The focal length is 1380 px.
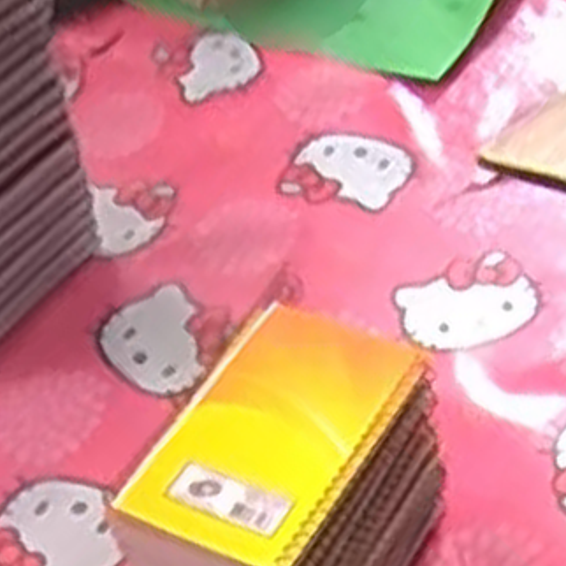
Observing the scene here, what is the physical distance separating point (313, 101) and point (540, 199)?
18.0 centimetres

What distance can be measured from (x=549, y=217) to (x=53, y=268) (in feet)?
0.985

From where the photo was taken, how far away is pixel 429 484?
0.644 m

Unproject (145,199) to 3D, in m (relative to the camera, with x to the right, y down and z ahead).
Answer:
(-0.087, -0.052, 0.889)

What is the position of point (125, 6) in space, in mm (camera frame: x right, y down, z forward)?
(-117, -207, 1065)

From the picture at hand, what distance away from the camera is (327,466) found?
55.9 cm

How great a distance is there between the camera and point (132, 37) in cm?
103.0

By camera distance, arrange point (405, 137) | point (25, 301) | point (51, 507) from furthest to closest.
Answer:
point (405, 137)
point (25, 301)
point (51, 507)

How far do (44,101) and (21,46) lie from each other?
1.40 inches

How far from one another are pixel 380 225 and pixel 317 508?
1.097ft

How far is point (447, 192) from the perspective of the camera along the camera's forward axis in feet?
2.849

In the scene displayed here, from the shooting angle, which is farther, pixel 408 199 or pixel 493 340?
pixel 408 199

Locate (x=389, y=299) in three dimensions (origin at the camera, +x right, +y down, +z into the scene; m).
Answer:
(0.062, 0.010, 0.797)

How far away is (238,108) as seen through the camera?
3.136ft

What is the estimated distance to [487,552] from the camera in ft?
2.161

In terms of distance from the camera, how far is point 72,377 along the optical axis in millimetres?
787

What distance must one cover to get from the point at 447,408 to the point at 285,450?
0.186 meters

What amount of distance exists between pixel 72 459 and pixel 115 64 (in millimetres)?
365

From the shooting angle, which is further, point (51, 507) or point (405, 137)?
point (405, 137)

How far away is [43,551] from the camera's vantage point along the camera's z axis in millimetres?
694

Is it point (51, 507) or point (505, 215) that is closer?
point (51, 507)

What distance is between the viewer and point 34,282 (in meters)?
0.820

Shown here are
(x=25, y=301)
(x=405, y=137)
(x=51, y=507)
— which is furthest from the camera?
(x=405, y=137)
